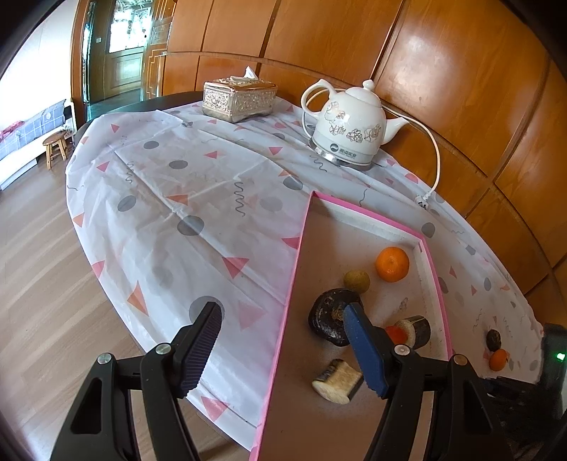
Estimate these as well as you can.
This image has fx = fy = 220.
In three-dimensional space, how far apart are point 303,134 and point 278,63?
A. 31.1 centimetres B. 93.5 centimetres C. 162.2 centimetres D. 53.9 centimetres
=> A. 31.1 centimetres
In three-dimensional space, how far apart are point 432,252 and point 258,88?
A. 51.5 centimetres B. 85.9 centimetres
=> A. 51.5 centimetres
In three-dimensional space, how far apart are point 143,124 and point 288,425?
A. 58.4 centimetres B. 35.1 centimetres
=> A. 58.4 centimetres
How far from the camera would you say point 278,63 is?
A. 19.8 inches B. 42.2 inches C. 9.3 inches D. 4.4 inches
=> A. 19.8 inches
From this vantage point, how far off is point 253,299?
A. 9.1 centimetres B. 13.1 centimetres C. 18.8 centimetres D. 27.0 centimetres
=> C. 18.8 centimetres
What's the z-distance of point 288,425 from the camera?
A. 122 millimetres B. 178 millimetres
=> A. 122 millimetres
